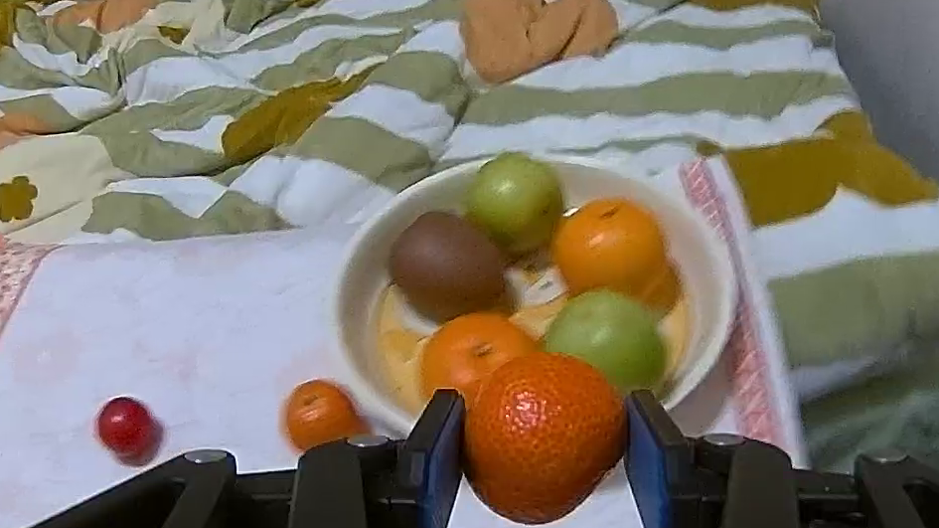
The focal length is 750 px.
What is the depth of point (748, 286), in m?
0.383
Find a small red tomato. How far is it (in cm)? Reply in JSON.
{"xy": [128, 426], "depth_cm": 31.9}
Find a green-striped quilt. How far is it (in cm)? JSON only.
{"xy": [106, 142], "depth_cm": 82.5}
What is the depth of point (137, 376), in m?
0.368
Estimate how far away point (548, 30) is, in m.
0.952
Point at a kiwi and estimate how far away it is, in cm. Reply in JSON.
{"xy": [448, 268], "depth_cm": 36.6}
